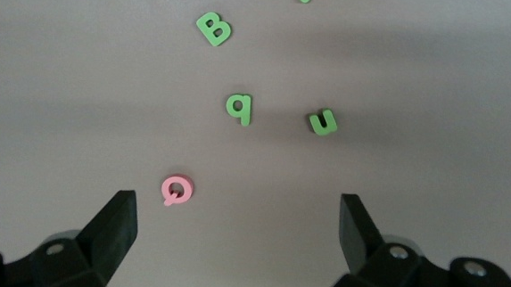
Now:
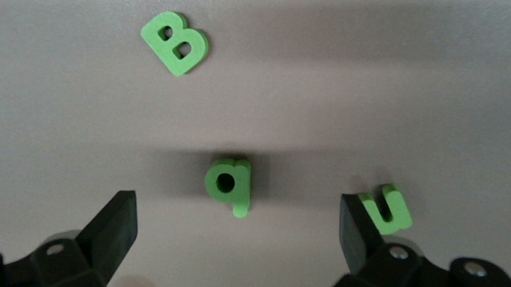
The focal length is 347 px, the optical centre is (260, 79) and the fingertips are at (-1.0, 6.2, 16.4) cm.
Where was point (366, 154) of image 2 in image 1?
[314, 91]
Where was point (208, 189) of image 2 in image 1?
[228, 108]
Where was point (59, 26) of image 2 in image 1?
[147, 18]
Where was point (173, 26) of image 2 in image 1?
[213, 19]
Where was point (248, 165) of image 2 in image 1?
[250, 96]
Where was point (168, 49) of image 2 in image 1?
[210, 32]
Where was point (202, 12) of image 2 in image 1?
[228, 13]
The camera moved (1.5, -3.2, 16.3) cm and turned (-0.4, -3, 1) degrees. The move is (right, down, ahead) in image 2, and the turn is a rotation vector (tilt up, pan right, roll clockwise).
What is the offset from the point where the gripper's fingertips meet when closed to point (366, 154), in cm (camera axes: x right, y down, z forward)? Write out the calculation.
Match in image 1: (314, 91)
Lens distortion: small
Without the rotation = (314, 91) rotated by (0.4, 3, -1) degrees = (333, 88)
Shift in y = 88 - 154 = -66 px
Pixels from centre = 88 - 79 = 9 px
Depth = (focal length * move down - pixels from centre * move ahead) / shift = (347 * (-3.2) - 9 * 16.3) / (-66) = (-1110.4 - 146.7) / (-66) = -1257.1 / (-66) = 19.0 cm
Right of the camera = (x - centre x) * depth / focal length = (366 - 260) * 19.0 / 347 = 5.8 cm
Down from the camera = (y - centre y) * depth / focal length = (154 - 79) * 19.0 / 347 = 4.1 cm
Offset = (right, down, depth) - fingertips = (5.8, 4.1, 19.0) - (-1.0, 6.2, 16.4) = (6.8, -2.1, 2.6) cm
Between the fingers? no
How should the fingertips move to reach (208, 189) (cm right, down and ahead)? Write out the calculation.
Match in image 1: (228, 108)
Lens distortion: small
Without the rotation = (228, 108) rotated by (0.4, 3, -1) degrees = (247, 106)
Shift in y = 106 - 189 = -83 px
Pixels from centre = 106 - 79 = 27 px
Depth = (focal length * move down - pixels from centre * move ahead) / shift = (347 * (-3.2) - 27 * 16.3) / (-83) = (-1110.4 - 440.1) / (-83) = -1550.5 / (-83) = 18.7 cm
Right of the camera = (x - centre x) * depth / focal length = (208 - 260) * 18.7 / 347 = -2.8 cm
Down from the camera = (y - centre y) * depth / focal length = (189 - 79) * 18.7 / 347 = 5.9 cm
Offset = (right, down, depth) - fingertips = (-2.8, 5.9, 18.7) - (-1.0, 6.2, 16.4) = (-1.8, -0.3, 2.3) cm
Between the fingers? no
